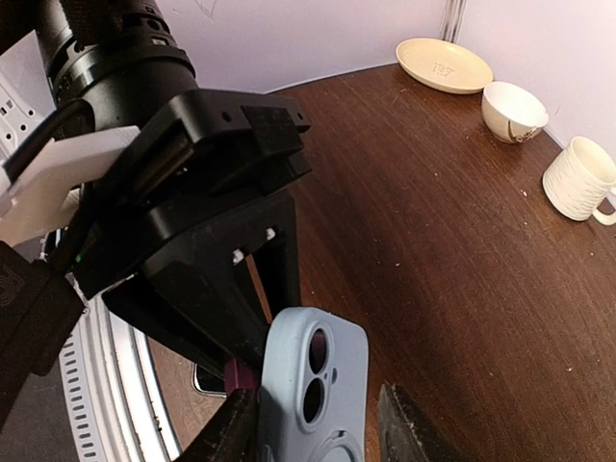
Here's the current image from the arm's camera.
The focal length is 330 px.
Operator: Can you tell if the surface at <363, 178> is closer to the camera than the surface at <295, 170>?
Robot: No
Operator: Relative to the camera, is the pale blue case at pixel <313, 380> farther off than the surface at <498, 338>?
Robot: No
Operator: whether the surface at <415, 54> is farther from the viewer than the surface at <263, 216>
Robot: Yes
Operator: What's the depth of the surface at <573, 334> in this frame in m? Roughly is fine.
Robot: 0.29
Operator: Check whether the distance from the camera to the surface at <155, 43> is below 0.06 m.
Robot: No
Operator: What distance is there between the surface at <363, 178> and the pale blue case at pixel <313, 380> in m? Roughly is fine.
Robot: 0.34
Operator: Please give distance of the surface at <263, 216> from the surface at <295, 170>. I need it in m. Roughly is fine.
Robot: 0.02
